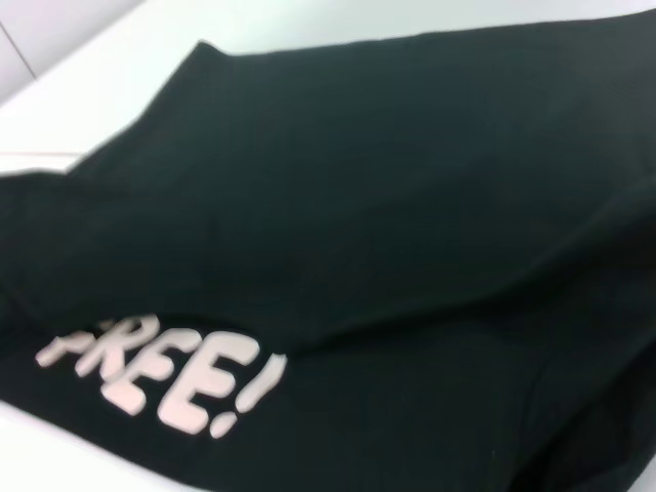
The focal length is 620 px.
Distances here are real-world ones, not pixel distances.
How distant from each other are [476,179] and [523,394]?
6.15 inches

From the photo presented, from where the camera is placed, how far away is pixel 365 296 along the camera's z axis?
326 mm

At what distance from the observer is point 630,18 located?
463 millimetres

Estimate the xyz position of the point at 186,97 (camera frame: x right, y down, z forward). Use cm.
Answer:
(-14.6, -14.9, 61.8)

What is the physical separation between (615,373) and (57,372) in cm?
28.9

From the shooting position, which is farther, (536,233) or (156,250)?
(156,250)

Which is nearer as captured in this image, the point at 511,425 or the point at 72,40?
the point at 511,425

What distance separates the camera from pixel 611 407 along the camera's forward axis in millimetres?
241

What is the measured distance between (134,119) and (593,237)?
0.485 m

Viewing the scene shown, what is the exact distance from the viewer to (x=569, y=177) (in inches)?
13.57

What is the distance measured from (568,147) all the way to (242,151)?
0.250 meters

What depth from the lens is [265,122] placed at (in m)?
0.526

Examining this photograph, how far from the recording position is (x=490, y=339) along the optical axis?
27.8 cm

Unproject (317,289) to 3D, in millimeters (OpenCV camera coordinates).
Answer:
(-9, 23, 342)

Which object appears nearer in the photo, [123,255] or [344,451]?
[344,451]

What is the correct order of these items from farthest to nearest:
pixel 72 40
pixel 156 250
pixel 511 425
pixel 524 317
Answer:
pixel 72 40, pixel 156 250, pixel 524 317, pixel 511 425

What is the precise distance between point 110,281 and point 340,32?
36.3 centimetres

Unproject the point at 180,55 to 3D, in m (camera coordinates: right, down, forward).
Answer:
(-0.180, -0.228, 0.738)

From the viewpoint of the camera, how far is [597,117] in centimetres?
38.1

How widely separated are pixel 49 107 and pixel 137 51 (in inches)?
5.31

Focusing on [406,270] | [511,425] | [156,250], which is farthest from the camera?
[156,250]

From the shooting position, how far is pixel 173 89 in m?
0.647

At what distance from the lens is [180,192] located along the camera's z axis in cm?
47.9
